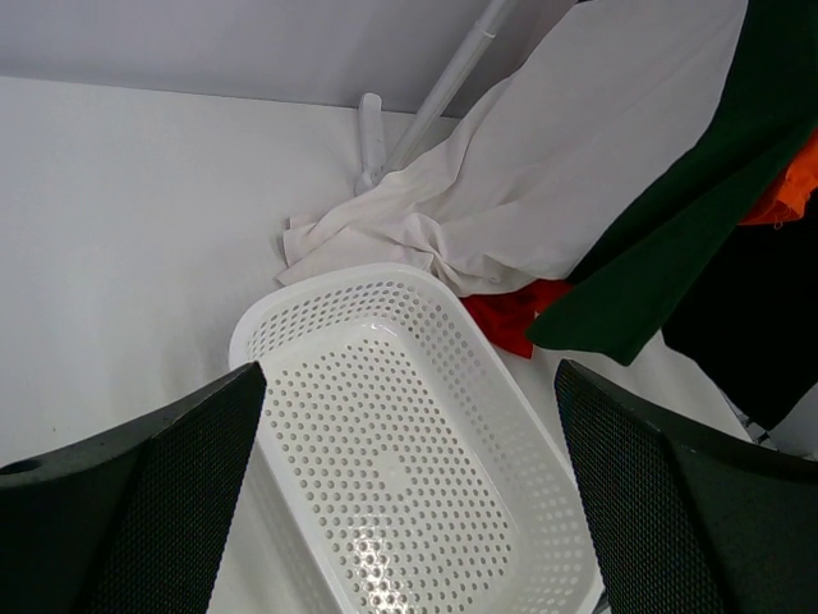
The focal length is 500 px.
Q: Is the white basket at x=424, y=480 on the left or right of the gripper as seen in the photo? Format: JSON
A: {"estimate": "right"}
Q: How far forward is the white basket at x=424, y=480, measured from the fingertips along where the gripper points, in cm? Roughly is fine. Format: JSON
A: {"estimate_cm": 10}
